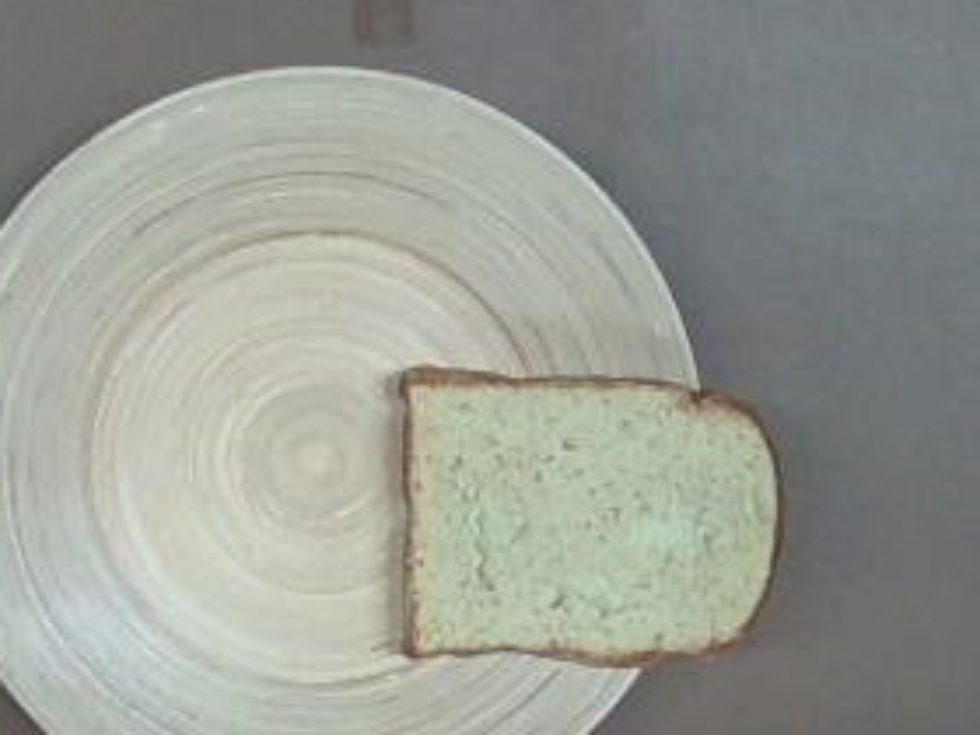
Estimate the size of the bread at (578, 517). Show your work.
True size ≈ 14.1 cm
Opposite edges: (406, 511), (780, 526)
Size in the image = sqrt((780 - 406)^2 + (526 - 511)^2) = 374 px
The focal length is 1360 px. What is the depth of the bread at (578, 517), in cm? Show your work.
Depth = focal length * true size / size in the image = 1360 * 14.1 / 374 = 51.3 cm
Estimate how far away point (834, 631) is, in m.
0.58
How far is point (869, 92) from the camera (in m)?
0.53
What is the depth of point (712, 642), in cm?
51.3
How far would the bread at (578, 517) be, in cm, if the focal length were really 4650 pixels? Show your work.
Depth = focal length * true size / size in the image = 4650 * 14.1 / 374 = 175.3 cm
